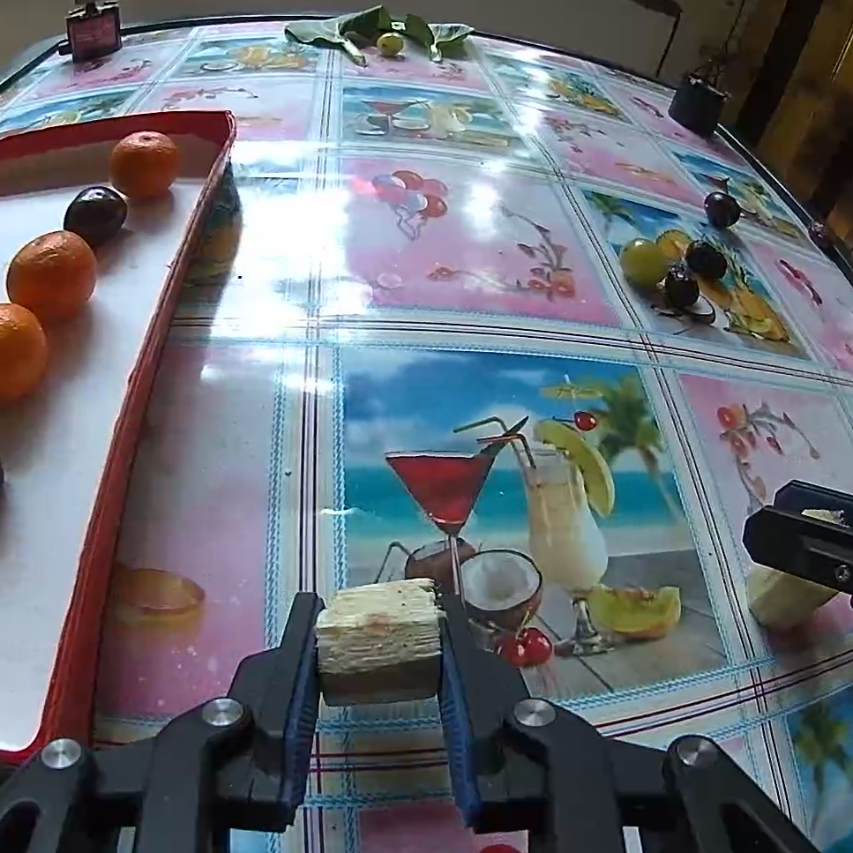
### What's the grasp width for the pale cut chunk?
2.4 cm

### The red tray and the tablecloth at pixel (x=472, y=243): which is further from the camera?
The tablecloth

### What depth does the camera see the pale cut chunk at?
10.3 cm

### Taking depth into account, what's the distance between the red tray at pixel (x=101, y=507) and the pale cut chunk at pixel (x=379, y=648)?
7.5 cm

